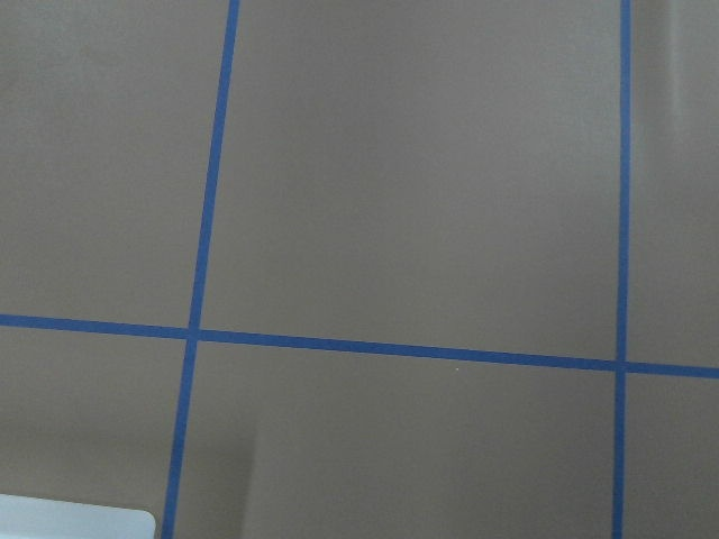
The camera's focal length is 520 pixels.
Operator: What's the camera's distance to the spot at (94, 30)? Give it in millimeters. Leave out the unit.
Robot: 500
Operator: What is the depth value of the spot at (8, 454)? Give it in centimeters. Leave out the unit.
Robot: 44.8
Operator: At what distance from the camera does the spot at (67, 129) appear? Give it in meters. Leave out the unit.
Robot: 0.487
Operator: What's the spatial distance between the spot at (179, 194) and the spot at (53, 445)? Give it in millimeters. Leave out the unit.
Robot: 246
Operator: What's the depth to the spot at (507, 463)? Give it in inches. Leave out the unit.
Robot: 18.8
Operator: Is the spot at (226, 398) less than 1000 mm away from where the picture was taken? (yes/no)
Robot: Yes
